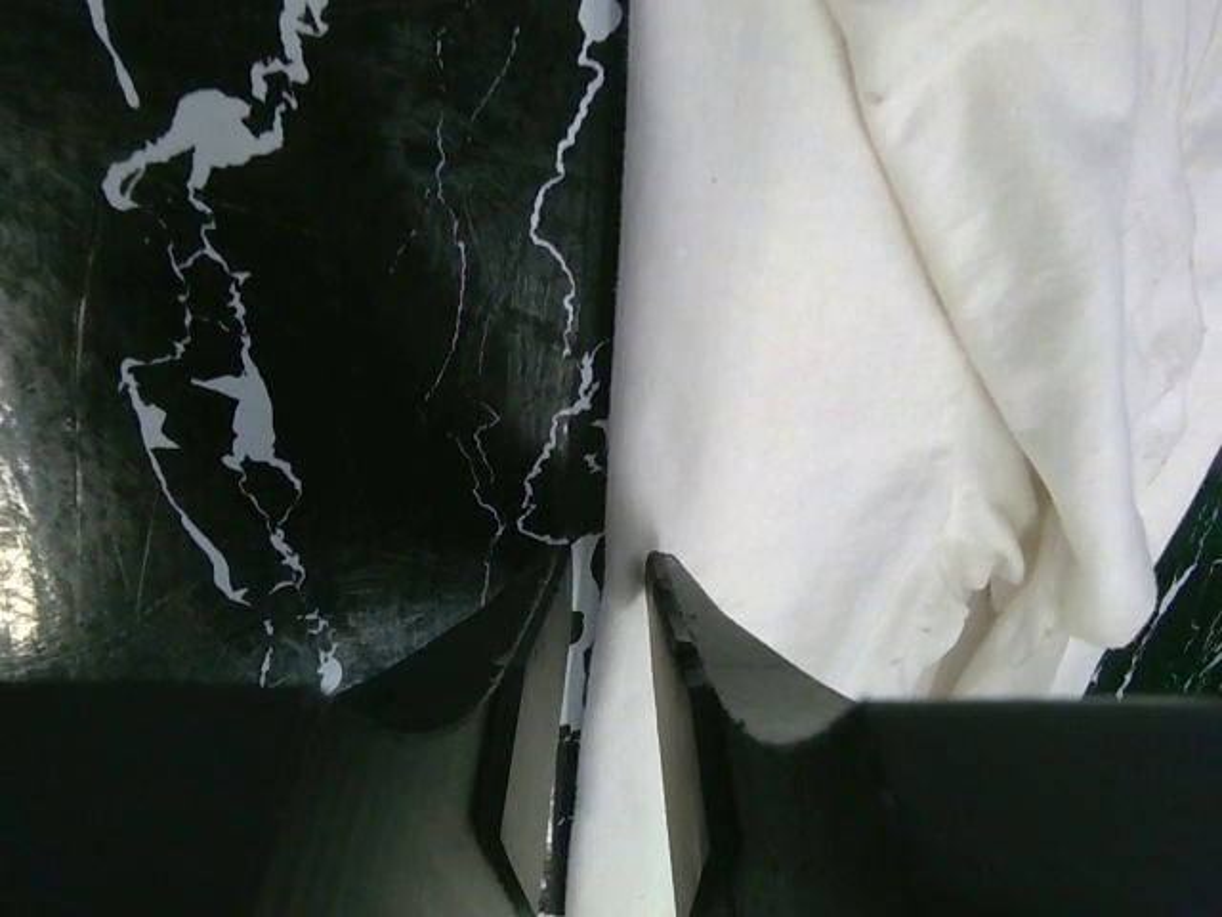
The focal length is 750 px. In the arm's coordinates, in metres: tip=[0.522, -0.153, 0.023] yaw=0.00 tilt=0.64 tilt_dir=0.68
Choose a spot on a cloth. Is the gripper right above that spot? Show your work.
Cloth: at (919, 373)
Where the gripper would land: (594, 551)
Gap right in the image ≈ 0.079 m
Gap up in the image ≈ 0.028 m
Image right, in the arm's axes = (cos(yaw), sin(yaw)) = (cos(0.00), sin(0.00)) = (1.000, 0.000)
Image up, in the arm's axes = (-sin(yaw), cos(yaw)) = (0.000, 1.000)
Move = gap right × image right + gap up × image up = 0.079 × (1.000, 0.000) + 0.028 × (0.000, 1.000) = (0.079, 0.028) m
Goal = tip + move = (0.522, -0.153) + (0.079, 0.028) = (0.601, -0.125) m
Distance to move = √(0.079² + 0.028²) = 0.084 m
Lined up (within 0.02 m)? 0.084 ≥ 0.02, so no
